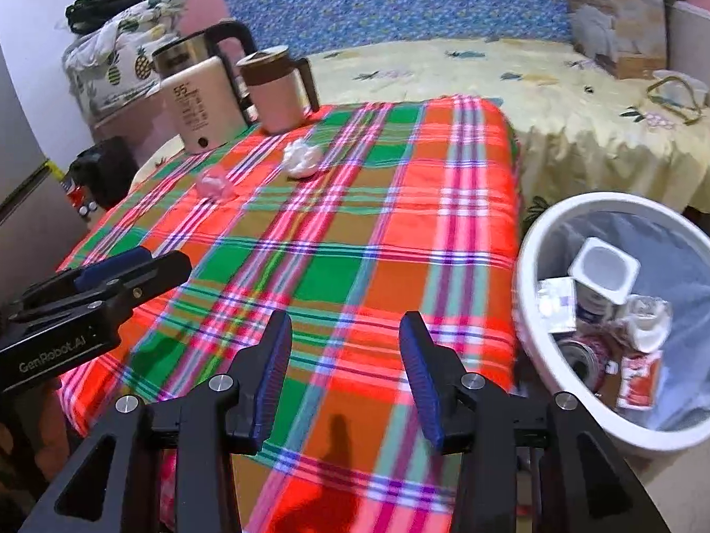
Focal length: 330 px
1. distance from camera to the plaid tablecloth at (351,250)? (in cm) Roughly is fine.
Approximately 26 cm.
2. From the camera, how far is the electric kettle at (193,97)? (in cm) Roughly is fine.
Approximately 48 cm.
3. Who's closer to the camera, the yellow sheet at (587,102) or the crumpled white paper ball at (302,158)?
The crumpled white paper ball.
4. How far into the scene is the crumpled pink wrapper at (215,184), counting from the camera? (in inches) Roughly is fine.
Approximately 14 in.
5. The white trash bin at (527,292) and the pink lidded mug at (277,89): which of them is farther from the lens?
The pink lidded mug.
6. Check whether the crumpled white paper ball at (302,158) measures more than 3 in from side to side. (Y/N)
N.
